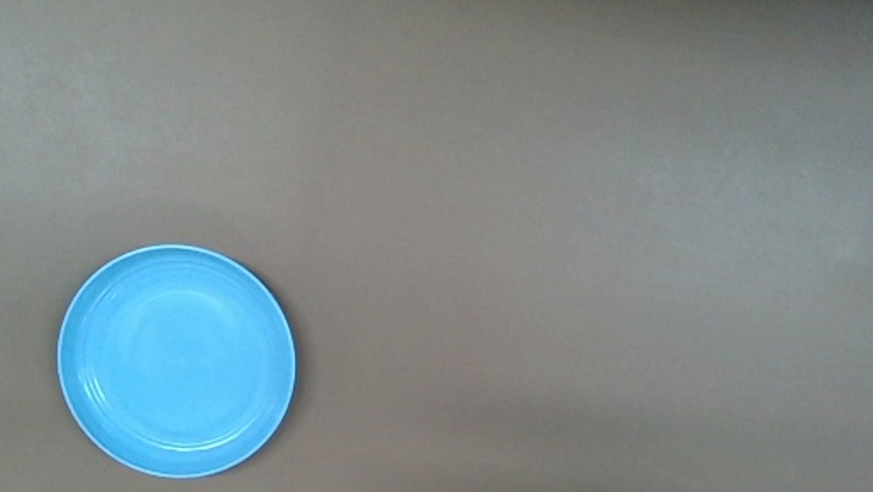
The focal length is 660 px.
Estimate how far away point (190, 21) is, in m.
0.530
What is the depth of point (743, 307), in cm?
57.2
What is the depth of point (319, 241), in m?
0.557
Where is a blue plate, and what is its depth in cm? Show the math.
Location: (175, 352)
Endpoints: (63, 323), (290, 399)
Apparent size = √((290 − 63)² + (399 − 323)²) = 239 px
Real size ≈ 19.9 cm
Distance from the camera = focal length × real size / apparent size = 660 × 19.9 / 239 = 55.0 cm
